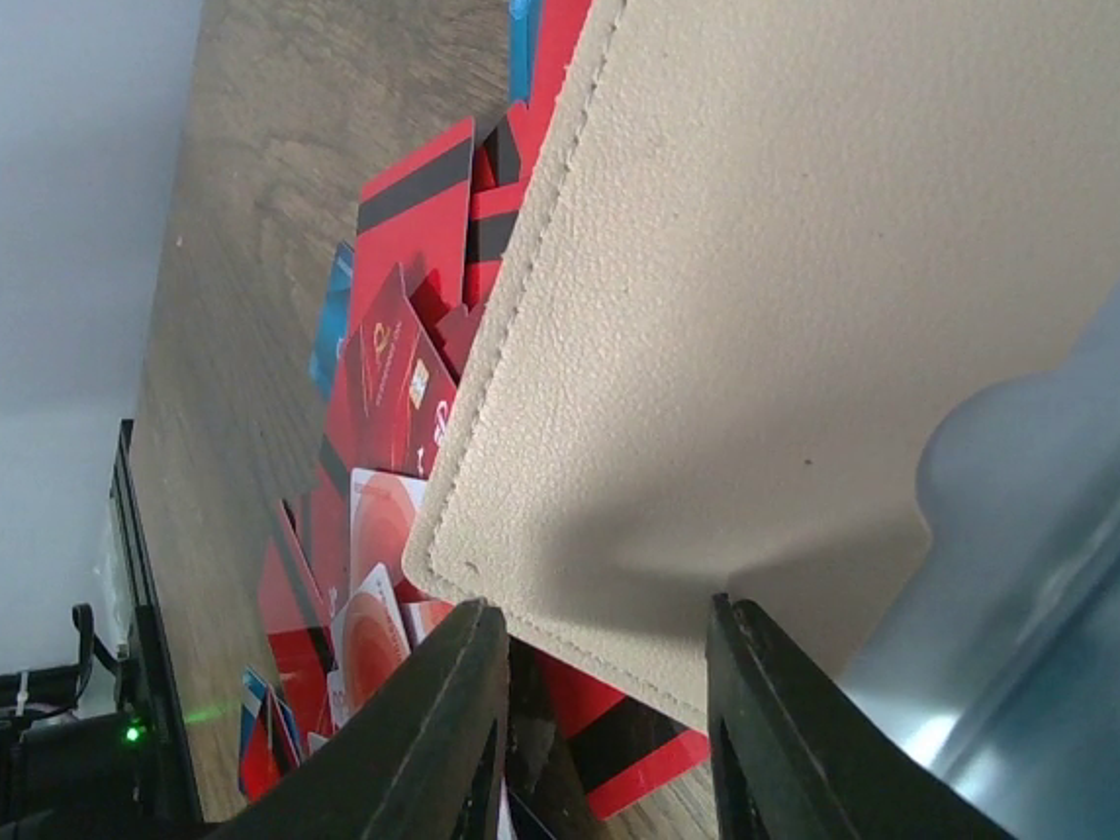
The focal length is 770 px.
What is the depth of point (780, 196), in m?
0.08
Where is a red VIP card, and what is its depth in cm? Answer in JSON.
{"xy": [494, 208], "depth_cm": 18.5}
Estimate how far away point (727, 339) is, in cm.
8.9
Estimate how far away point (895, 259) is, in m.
0.08
